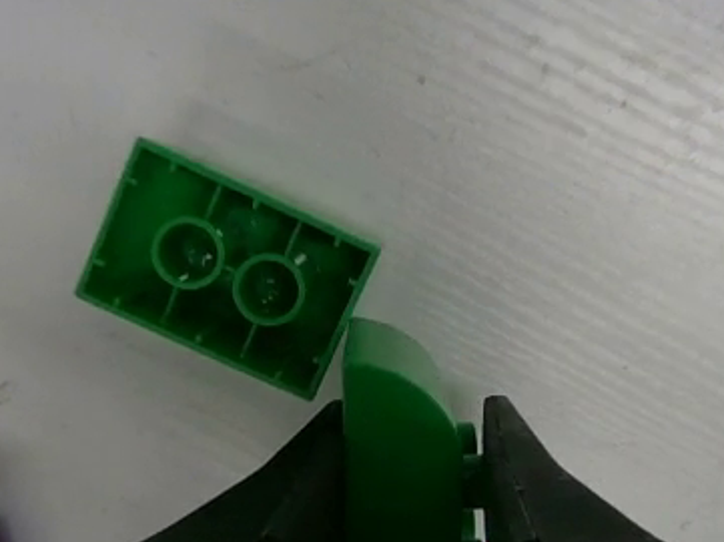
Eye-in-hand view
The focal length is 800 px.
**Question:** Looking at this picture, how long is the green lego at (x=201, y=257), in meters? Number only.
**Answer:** 0.047

